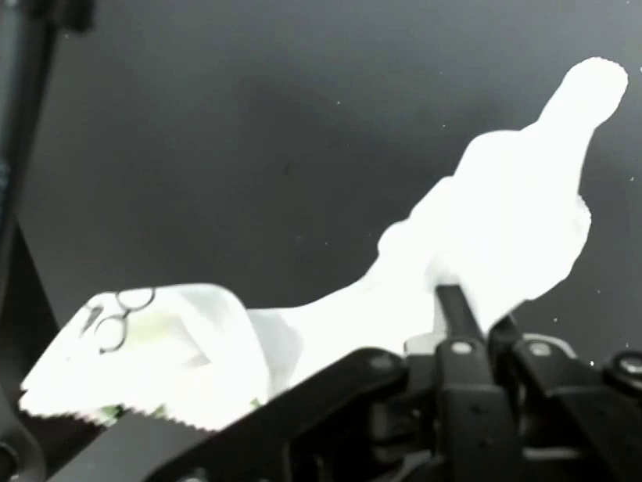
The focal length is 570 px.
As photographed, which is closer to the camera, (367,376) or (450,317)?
(367,376)

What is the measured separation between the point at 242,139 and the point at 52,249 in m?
0.17

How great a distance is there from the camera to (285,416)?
102 mm

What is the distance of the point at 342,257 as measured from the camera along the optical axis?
1.248 feet

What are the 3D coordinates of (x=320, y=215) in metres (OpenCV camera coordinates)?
(0.000, -0.017, 0.377)

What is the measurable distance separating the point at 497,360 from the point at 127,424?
39.3 centimetres

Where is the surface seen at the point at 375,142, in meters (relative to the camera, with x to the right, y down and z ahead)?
(0.034, -0.061, 0.357)

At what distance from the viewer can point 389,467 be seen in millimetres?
121

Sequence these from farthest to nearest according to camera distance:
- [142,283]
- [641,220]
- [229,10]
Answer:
1. [142,283]
2. [229,10]
3. [641,220]

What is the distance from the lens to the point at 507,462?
0.08 metres

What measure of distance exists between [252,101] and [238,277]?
119 mm

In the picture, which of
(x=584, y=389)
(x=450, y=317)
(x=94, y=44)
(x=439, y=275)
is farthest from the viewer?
(x=94, y=44)

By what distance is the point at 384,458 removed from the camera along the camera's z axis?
12.1 centimetres

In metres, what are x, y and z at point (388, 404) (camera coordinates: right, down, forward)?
(0.014, 0.033, 0.116)

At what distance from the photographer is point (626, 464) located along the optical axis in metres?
0.08

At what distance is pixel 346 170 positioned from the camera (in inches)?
14.42

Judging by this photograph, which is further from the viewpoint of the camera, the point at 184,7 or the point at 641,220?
the point at 184,7

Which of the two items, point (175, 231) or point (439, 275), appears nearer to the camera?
point (439, 275)

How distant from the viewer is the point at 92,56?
0.39 m

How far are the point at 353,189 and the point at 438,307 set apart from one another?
0.718ft

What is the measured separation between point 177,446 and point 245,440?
0.39 m

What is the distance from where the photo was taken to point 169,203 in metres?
0.40

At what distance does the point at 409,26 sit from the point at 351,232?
13.0 cm
